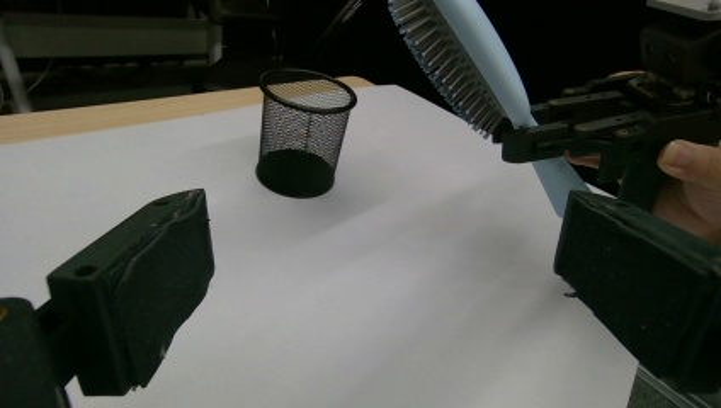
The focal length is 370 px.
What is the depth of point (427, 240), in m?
0.36
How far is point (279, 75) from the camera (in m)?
0.35
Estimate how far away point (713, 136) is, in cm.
22.6
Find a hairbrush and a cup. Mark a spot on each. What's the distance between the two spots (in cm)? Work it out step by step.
Hairbrush: at (451, 38), depth ≈ 21.1 cm
Cup: at (289, 169), depth ≈ 34.7 cm
Difference in the image plane ≈ 13.4 cm
Depth difference = 34.7 − 21.1 = 13.6 cm
Straight-line distance = √(difference in the image plane² + depth difference²) = √(13.4² + 13.6²) = 19.1 cm
